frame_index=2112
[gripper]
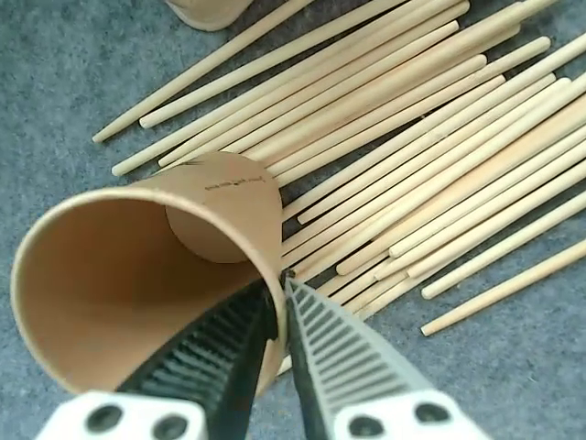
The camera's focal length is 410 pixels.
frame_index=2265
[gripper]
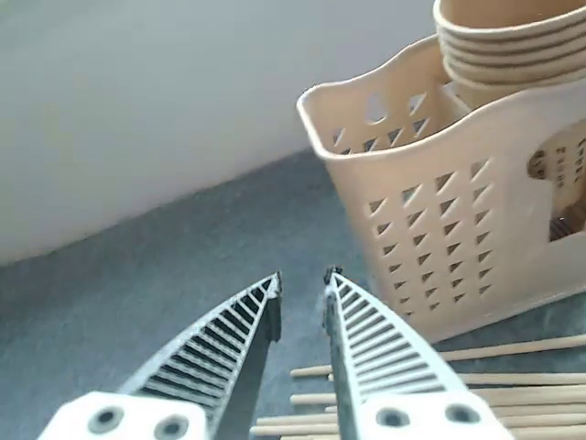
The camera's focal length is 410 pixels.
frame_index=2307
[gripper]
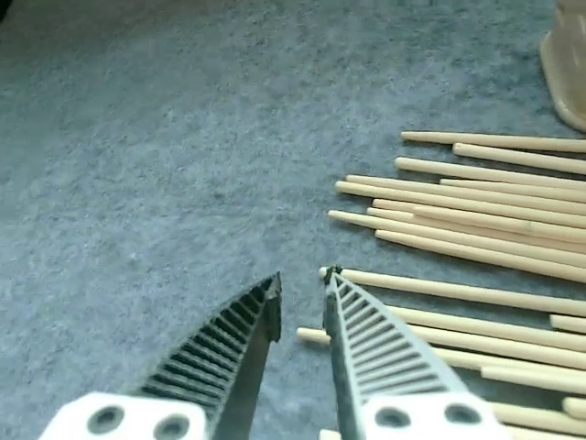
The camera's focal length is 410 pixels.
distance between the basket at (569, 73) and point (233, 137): 18cm
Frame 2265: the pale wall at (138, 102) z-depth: 42cm
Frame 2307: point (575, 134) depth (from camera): 19cm
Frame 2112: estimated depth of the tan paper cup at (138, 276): 16cm
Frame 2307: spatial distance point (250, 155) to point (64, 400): 16cm
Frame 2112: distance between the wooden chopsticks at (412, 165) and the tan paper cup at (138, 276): 12cm
